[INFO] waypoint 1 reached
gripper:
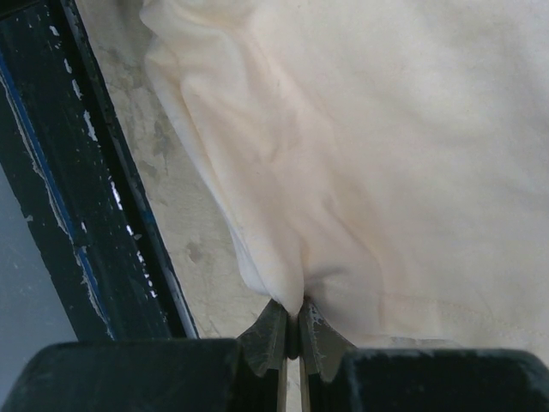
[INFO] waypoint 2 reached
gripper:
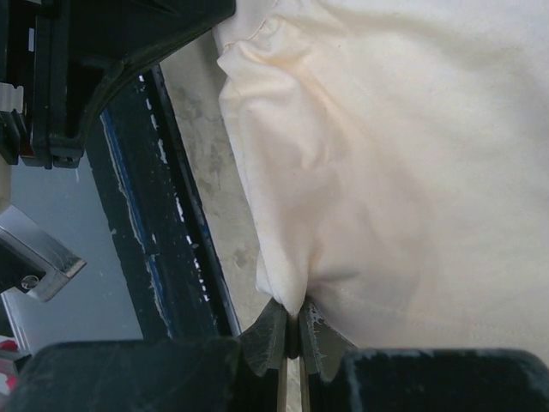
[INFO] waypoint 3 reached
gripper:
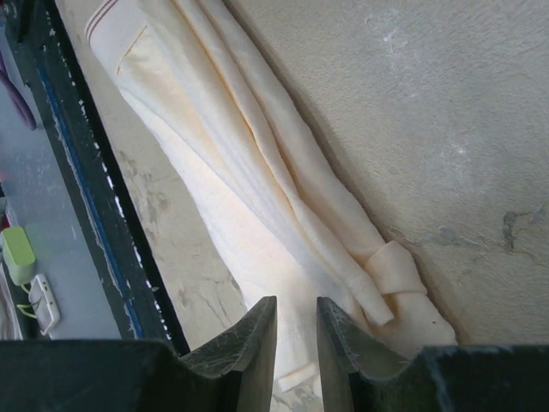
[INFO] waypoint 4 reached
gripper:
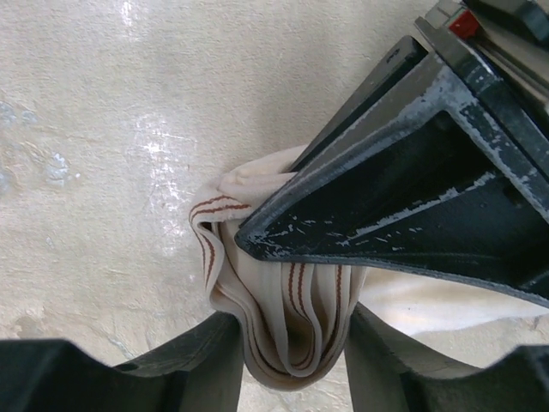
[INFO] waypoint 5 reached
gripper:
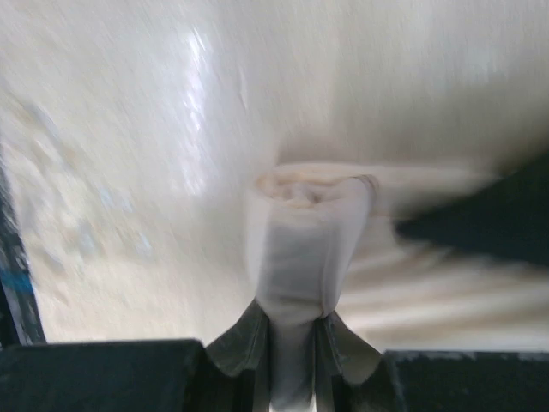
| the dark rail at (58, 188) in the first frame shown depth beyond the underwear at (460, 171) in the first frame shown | 13.4 cm |
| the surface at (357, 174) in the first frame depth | 15.8 cm |
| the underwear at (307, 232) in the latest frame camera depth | 10.3 cm |
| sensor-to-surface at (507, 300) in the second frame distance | 14.7 cm |
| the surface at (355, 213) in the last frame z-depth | 12.9 cm |
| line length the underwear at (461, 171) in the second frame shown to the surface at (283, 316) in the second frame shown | 9.2 cm |
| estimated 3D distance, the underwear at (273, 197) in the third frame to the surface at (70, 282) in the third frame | 45.1 cm |
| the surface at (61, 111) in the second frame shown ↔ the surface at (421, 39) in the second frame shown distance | 14.2 cm |
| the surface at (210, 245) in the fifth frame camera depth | 15.7 cm |
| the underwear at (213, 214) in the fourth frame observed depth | 12.2 cm |
